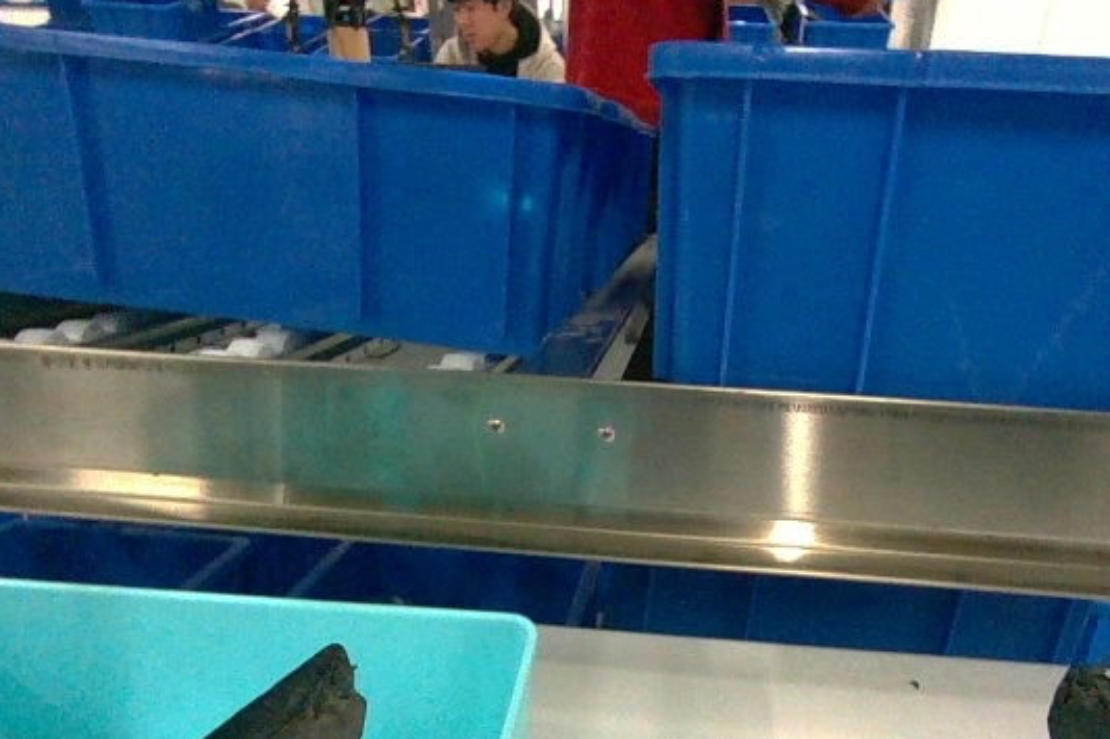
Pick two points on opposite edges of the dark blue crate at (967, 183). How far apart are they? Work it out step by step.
Physical size ≈ 15.0 cm
Endpoints: (959, 399), (973, 55)
Size in the image = sqrt((973 - 959)^2 + (399 - 55)^2) = 344 px
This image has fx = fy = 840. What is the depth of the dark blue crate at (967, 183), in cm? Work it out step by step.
Depth = focal length * physical size / size in the image = 840 * 15.0 / 344 = 36.6 cm
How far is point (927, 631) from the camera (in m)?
0.806
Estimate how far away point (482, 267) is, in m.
0.548
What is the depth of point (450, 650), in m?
0.370
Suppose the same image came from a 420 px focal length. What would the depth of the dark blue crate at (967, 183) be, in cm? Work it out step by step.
Depth = focal length * physical size / size in the image = 420 * 15.0 / 344 = 18.3 cm
